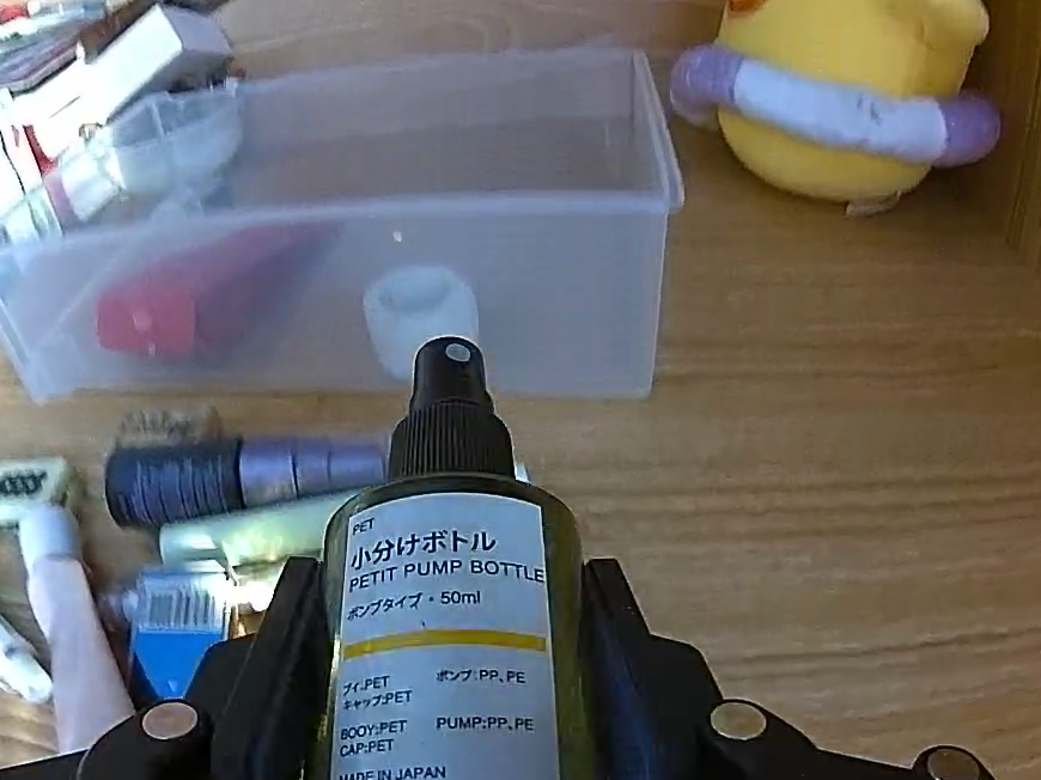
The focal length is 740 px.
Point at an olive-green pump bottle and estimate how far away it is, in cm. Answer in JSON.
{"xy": [456, 757], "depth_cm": 7.5}
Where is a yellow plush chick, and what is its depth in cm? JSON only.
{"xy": [854, 23], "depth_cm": 23.2}
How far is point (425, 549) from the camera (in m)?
0.095
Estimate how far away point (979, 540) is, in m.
0.167
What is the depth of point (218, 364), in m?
0.257
